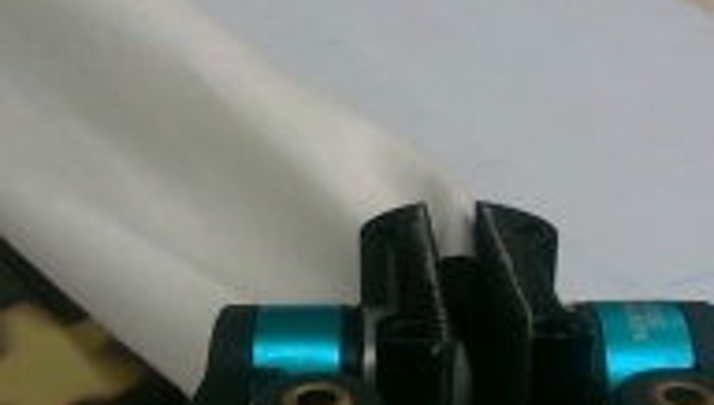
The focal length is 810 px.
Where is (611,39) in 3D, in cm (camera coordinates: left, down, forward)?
(-10.8, -6.9, 34.8)

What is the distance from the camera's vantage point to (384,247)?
97 millimetres

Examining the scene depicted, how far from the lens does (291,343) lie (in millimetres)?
85

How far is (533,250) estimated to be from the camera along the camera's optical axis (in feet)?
0.313

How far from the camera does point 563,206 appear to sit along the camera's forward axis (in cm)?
25.7

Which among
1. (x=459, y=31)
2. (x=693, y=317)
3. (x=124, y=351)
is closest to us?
(x=693, y=317)

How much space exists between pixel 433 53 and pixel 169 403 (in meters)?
0.182

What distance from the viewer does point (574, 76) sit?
12.57 inches

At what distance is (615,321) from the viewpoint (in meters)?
0.085

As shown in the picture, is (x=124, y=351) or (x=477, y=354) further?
(x=124, y=351)

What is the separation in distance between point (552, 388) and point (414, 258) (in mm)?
23

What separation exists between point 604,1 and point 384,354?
1.091 feet

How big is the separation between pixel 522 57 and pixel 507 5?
0.040 m

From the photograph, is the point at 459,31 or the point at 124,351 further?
the point at 459,31

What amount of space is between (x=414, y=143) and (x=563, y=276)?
0.066 m

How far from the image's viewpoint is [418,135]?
0.269 metres

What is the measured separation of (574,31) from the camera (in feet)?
1.139

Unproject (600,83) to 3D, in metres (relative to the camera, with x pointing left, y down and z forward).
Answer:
(-0.095, -0.046, 0.320)

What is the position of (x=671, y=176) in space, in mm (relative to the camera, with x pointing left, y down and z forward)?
(-110, -9, 282)

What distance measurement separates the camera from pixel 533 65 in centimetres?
31.9

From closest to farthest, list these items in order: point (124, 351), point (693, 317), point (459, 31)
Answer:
point (693, 317), point (124, 351), point (459, 31)
